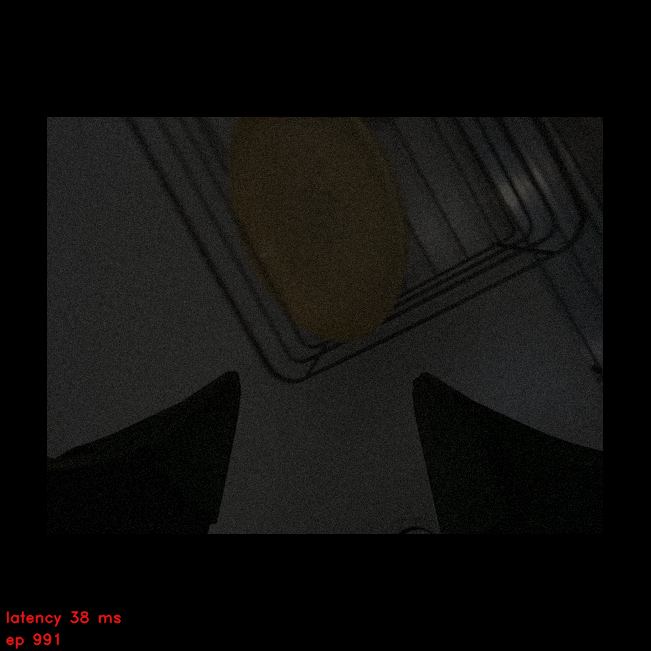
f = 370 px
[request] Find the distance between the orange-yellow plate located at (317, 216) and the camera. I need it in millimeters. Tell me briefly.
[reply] Maybe 297 mm.
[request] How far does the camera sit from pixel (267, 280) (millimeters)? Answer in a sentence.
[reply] Pixel (267, 280) sits about 349 mm away.
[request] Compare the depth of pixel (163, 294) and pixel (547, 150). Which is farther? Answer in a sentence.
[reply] Pixel (163, 294) is the more distant one.
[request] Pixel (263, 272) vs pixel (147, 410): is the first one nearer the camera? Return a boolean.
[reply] true
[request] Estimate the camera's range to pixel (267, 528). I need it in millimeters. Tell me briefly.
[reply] Around 455 mm.
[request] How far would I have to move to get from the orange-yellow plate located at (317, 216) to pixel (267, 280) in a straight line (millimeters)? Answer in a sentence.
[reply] It's about 84 mm.
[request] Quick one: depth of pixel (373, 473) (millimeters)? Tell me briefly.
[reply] Roughly 409 mm from the viewpoint.
